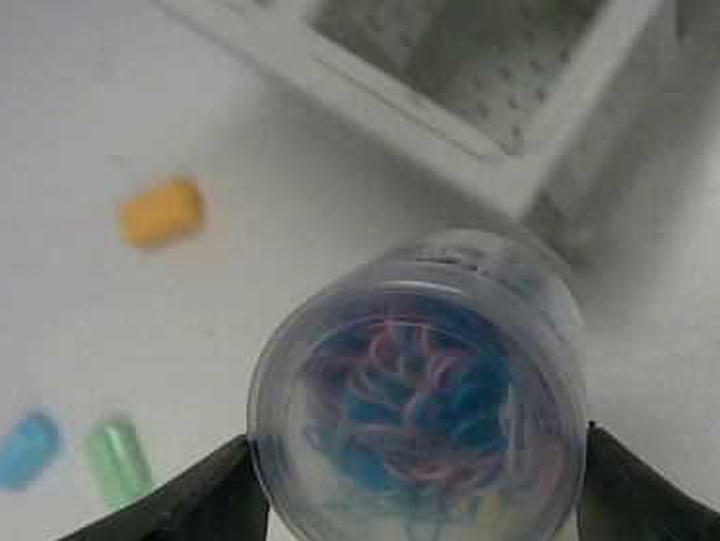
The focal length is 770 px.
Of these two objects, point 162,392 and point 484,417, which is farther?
point 162,392

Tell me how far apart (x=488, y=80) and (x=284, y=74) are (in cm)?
11.5

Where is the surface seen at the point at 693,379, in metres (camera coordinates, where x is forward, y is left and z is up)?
(0.292, -0.134, -0.043)

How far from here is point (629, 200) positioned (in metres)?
0.31

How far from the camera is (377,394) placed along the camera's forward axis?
136 mm

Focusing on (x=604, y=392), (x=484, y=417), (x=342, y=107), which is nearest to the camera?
(x=484, y=417)

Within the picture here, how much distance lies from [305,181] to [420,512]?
25.5 centimetres

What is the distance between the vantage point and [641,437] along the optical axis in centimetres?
29.8

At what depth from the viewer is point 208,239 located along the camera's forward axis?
1.296 ft

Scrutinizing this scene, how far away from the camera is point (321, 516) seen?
0.14 m

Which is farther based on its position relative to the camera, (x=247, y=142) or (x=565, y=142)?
(x=247, y=142)

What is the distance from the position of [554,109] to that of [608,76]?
0.02 meters

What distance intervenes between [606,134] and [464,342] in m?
0.16

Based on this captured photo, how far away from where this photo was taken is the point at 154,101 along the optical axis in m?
0.42

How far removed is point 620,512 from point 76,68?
0.41 meters

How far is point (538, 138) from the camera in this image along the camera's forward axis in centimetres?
20.1

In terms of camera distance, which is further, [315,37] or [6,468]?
[6,468]

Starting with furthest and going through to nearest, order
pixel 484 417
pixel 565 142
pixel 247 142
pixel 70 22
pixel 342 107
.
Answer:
pixel 70 22 → pixel 247 142 → pixel 342 107 → pixel 565 142 → pixel 484 417

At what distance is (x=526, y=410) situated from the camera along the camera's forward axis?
13.0 centimetres

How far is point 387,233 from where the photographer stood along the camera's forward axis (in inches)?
14.00

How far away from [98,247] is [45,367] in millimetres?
72

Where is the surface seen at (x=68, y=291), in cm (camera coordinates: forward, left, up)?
(42.8, 15.4, -1.2)

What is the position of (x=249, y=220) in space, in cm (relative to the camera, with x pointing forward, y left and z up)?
(38.6, 5.3, 2.4)
